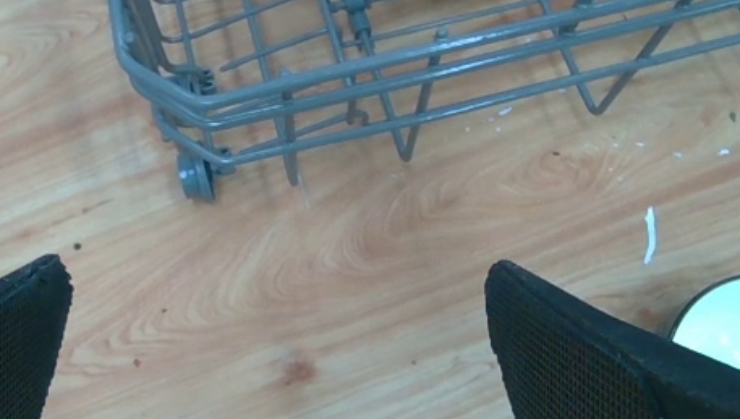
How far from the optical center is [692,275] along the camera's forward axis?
1.330ft

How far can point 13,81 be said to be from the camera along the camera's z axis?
0.426m

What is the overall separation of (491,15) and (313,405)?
0.878 feet

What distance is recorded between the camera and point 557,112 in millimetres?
437

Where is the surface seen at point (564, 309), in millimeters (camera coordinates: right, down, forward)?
(31, 16, 118)

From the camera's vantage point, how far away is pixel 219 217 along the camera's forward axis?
402 millimetres

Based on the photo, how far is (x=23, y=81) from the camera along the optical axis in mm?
427

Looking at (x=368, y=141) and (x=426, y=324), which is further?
(x=368, y=141)

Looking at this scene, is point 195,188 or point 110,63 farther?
point 110,63

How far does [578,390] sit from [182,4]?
412 millimetres

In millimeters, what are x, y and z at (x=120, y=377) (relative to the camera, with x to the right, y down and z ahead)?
(-135, 91, 366)

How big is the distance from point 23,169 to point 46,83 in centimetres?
6.1

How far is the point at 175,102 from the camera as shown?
26.7cm

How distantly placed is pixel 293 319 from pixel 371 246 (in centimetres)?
6.0

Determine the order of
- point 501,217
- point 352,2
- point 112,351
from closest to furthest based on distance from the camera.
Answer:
point 112,351
point 501,217
point 352,2

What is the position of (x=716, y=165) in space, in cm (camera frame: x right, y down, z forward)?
(19.8, -2.6, 43.0)

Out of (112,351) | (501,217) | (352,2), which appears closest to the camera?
(112,351)

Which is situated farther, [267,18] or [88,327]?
[267,18]

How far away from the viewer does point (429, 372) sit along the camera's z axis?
0.378 m

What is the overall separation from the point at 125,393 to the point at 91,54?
22.0 centimetres

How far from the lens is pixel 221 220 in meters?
0.401

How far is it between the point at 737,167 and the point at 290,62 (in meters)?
0.269

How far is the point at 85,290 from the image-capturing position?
1.252ft
